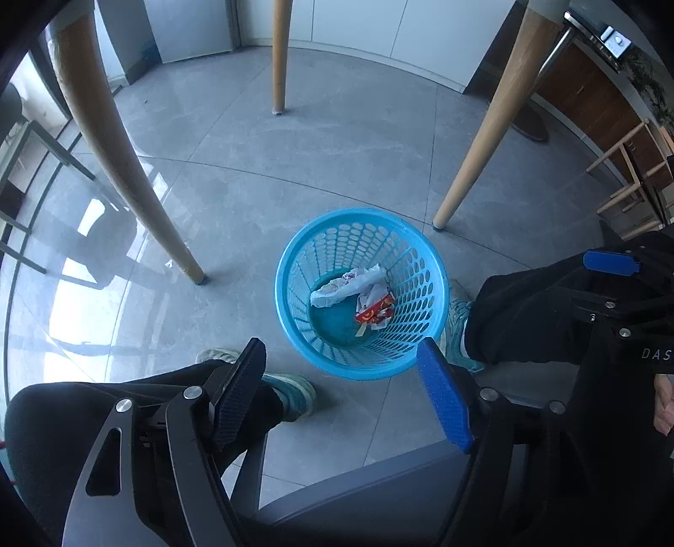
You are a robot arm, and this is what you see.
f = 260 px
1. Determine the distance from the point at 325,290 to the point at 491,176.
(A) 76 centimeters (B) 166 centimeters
(A) 76 centimeters
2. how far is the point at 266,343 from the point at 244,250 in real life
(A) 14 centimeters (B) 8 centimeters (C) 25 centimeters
(C) 25 centimeters
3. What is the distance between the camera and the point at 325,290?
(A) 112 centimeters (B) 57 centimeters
(B) 57 centimeters
